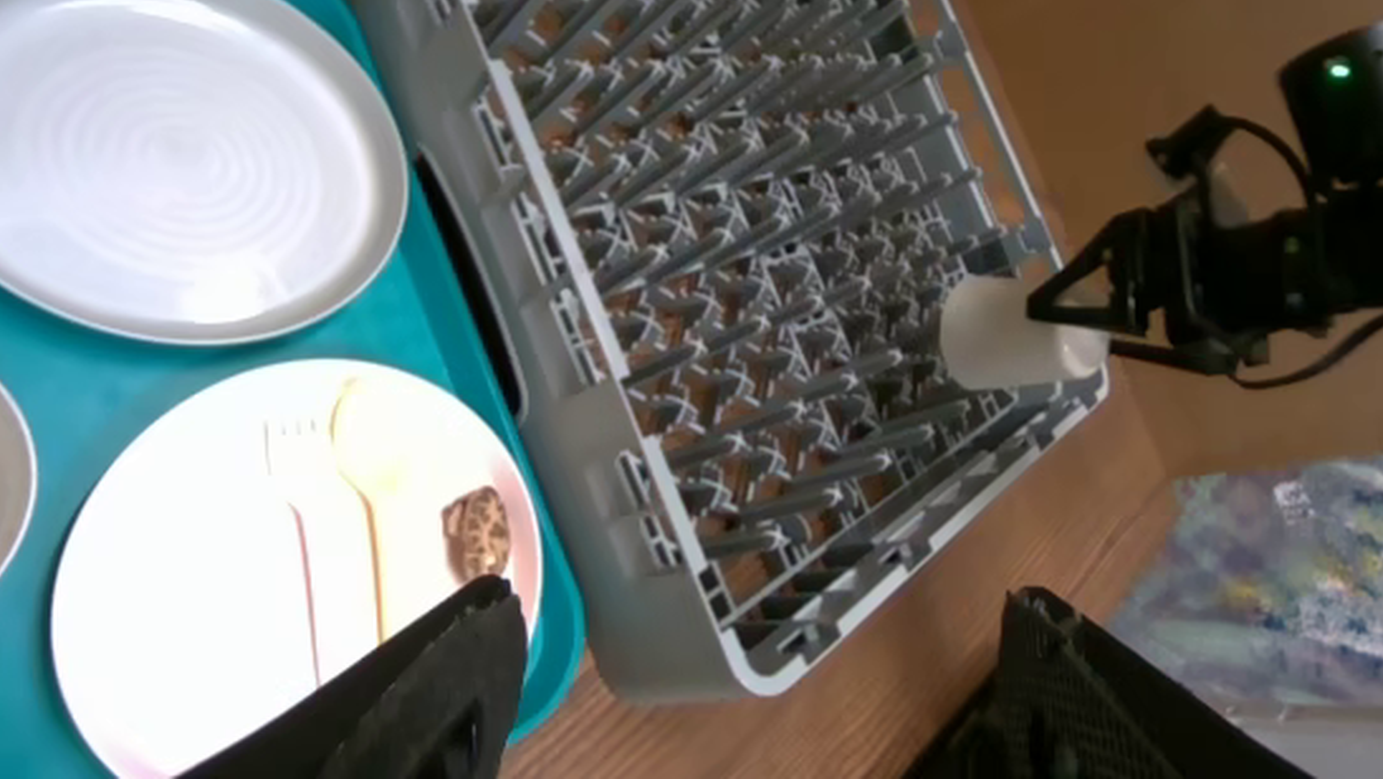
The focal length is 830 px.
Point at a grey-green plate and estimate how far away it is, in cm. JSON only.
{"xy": [168, 135], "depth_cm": 36.7}
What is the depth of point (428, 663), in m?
0.070
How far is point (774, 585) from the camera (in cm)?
50.7
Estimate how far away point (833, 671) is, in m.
0.539
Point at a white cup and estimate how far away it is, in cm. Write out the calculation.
Pixel: (994, 335)
Opposite edges: (1023, 282), (1023, 385)
Span in the image = 385 - 282 = 103 px
Actual span ≈ 6.5 cm
Depth = focal length * actual span / span in the image = 830 * 6.5 / 103 = 52.4 cm
